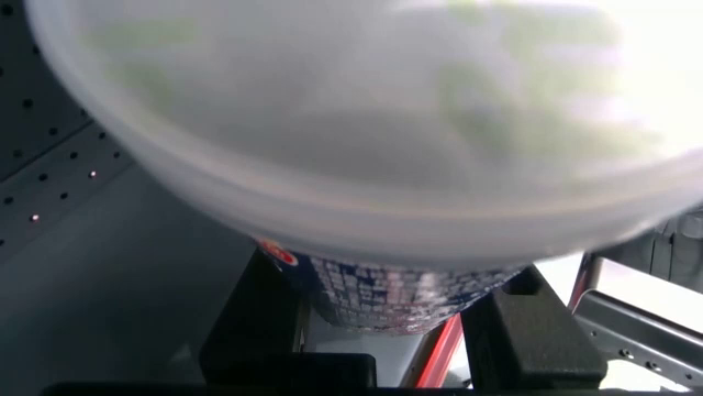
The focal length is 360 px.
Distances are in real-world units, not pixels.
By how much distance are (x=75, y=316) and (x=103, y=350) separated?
0.102 feet

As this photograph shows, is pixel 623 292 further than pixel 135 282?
Yes

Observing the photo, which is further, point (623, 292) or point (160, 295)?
point (623, 292)

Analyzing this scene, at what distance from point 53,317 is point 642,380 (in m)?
0.466

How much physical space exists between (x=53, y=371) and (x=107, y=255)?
2.94 inches

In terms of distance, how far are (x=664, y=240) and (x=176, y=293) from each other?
0.468m

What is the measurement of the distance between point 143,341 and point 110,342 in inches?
0.77

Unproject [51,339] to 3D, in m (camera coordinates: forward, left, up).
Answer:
(0.219, 0.187, -0.086)

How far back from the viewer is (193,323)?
0.236 m

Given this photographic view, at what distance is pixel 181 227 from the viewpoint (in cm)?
27.0

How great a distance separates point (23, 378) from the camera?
0.678 ft

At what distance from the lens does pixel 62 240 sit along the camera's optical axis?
25.0 centimetres

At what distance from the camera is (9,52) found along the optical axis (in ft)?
0.648

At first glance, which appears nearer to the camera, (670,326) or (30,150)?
(30,150)

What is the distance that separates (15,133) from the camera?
0.216 m

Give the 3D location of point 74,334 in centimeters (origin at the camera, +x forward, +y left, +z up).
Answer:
(22.2, 17.5, -8.4)

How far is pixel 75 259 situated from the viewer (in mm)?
245

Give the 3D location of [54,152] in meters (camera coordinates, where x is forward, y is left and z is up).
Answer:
(0.237, 0.200, 0.033)

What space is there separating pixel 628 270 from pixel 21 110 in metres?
0.513

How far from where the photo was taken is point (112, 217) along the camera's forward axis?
0.265 metres

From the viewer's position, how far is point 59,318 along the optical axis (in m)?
0.225
